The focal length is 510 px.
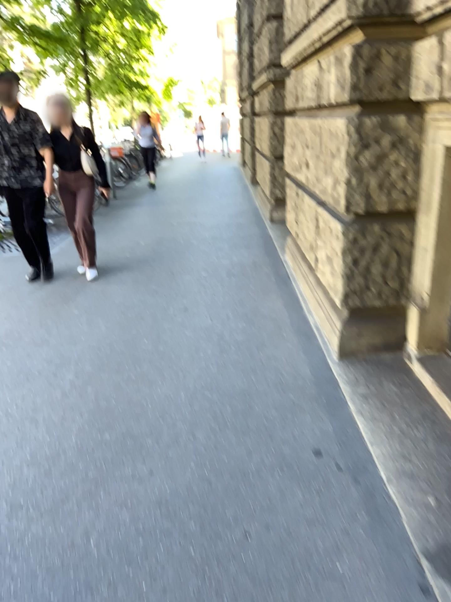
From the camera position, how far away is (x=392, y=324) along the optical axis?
9.06 feet

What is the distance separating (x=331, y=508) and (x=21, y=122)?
4014 mm

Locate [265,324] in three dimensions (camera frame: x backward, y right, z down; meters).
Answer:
(-3.39, 0.26, 0.17)

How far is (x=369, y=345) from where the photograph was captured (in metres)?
2.75

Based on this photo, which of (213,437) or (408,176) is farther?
(408,176)

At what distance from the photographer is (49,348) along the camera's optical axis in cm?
325

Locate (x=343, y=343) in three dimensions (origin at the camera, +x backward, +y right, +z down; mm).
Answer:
(-2760, 637, 241)

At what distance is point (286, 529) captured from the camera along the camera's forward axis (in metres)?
1.69

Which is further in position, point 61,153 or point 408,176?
point 61,153

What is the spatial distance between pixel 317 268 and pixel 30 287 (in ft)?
8.61

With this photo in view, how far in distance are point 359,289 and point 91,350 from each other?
5.48ft

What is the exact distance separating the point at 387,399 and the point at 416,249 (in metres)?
0.74

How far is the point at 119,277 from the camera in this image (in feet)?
15.1

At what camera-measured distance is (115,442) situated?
222cm

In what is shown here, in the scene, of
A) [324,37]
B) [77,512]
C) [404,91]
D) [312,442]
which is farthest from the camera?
[324,37]

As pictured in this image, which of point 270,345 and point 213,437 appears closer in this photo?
point 213,437

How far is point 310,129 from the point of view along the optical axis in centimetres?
318

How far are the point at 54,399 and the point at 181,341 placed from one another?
90 cm

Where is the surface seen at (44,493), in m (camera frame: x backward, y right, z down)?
(-1.94, -0.70, 0.75)

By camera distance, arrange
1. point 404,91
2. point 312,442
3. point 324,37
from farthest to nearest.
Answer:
point 324,37 > point 404,91 > point 312,442

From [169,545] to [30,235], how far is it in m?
3.53

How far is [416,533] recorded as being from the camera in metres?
1.63

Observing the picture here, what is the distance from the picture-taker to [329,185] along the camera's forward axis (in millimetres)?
2750
